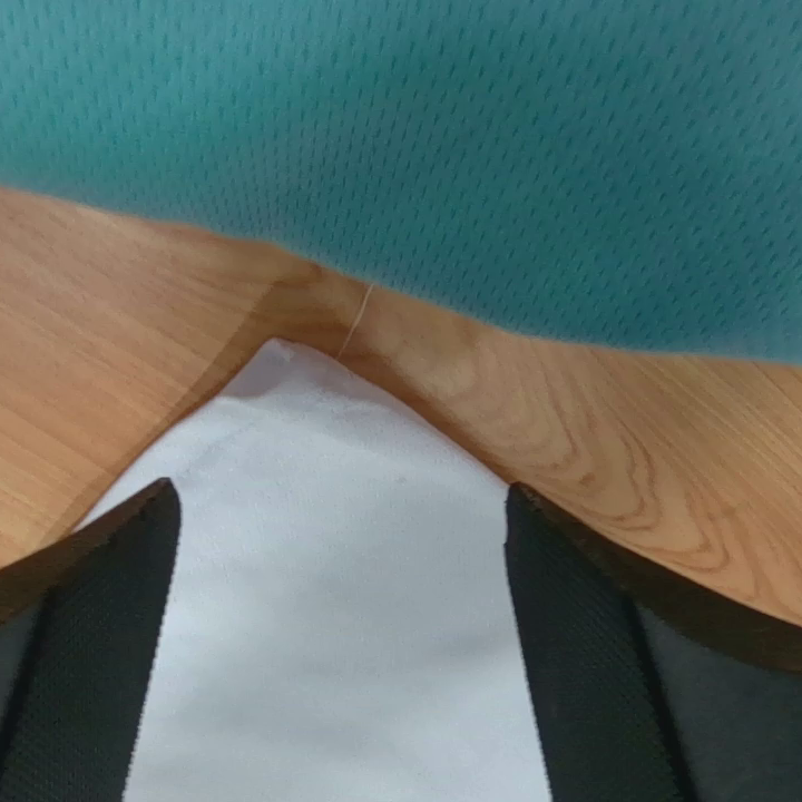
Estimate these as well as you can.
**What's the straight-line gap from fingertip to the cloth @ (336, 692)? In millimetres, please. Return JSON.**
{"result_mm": 111}

